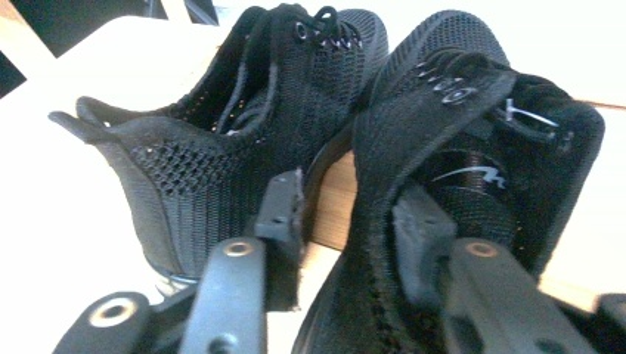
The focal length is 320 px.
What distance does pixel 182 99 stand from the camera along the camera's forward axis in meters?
0.158

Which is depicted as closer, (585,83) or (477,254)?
(477,254)

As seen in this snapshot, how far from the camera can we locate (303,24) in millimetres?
168

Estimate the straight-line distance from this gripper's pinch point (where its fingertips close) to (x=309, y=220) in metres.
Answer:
0.100

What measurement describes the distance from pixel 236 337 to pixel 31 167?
0.334 m

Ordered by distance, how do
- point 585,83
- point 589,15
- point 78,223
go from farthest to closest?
point 589,15
point 585,83
point 78,223

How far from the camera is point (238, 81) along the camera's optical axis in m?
0.169

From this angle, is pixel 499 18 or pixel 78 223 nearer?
pixel 78 223

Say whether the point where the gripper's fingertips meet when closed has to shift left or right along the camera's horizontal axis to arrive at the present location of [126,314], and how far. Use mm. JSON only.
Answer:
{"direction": "left", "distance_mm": 41}

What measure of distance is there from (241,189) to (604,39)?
15.15 inches

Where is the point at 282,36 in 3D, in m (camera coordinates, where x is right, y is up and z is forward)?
(-0.015, 0.070, 0.158)

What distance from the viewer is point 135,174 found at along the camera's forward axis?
112mm

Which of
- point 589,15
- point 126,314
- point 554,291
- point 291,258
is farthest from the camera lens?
point 589,15

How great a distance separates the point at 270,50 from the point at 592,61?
31.1 cm

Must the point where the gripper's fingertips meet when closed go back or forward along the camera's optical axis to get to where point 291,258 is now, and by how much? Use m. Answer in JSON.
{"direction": "back", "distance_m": 0.035}

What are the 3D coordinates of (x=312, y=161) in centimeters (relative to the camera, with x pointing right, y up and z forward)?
(0.0, 0.9, 19.5)

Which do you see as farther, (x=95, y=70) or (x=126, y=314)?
(x=95, y=70)

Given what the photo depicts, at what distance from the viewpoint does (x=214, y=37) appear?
1.269ft

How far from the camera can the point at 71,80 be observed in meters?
0.359

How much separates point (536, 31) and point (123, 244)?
0.430 m

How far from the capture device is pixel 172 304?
0.062 m

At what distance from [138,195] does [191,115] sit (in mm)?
56

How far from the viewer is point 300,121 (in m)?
0.176

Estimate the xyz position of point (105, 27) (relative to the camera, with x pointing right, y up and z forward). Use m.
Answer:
(-0.284, 0.205, 0.436)

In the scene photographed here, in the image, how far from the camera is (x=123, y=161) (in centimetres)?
10.8

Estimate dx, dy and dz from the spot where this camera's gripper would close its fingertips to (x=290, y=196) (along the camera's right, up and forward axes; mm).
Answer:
(-15, 1, -23)

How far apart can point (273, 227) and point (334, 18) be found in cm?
15.5
